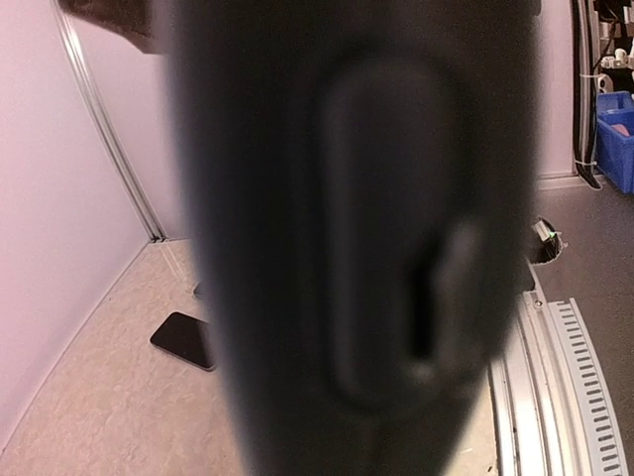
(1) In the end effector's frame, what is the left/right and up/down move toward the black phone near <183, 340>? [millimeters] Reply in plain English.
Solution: In the gripper frame, pointing the fingers straight at the black phone near <183, 340> calls for a shift of 200 millimeters left and 261 millimeters down.
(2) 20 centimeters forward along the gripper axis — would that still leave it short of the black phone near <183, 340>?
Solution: Yes.
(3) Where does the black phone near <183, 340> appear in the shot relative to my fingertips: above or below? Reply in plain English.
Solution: In the shot, the black phone near <183, 340> is above the fingertips.
